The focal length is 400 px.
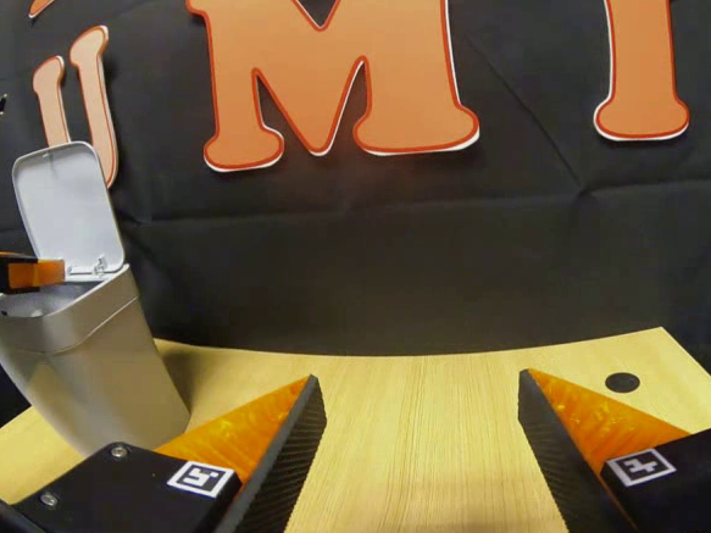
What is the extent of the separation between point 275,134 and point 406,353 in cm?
42.2

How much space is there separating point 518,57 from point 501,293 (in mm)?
361

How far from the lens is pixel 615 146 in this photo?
0.394 metres

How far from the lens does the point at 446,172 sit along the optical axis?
0.450 m

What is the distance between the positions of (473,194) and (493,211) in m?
0.037

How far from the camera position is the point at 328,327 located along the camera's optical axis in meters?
0.616

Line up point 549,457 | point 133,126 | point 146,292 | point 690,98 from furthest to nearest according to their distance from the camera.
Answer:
point 146,292
point 133,126
point 690,98
point 549,457

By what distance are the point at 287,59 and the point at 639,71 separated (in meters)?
0.445

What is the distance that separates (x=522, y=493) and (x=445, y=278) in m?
0.337

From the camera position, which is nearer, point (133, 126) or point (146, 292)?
point (133, 126)

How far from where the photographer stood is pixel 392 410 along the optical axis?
513mm

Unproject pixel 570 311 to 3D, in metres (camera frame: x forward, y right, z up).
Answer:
(0.533, 0.322, -0.089)

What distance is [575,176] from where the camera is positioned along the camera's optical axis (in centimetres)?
42.5

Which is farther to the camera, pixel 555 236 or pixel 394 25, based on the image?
pixel 555 236

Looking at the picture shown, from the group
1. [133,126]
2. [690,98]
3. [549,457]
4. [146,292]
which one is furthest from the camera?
[146,292]

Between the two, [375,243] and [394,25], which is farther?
[375,243]

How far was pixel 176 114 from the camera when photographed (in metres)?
0.464

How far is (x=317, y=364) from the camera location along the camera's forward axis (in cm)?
64.5

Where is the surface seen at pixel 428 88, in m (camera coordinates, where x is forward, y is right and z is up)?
(0.395, 0.079, 0.227)

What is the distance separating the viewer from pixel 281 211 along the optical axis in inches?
20.23

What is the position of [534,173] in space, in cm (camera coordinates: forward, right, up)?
(43.3, 22.0, 12.6)

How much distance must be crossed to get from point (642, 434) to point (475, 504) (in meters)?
0.345

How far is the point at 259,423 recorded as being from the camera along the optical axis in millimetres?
118
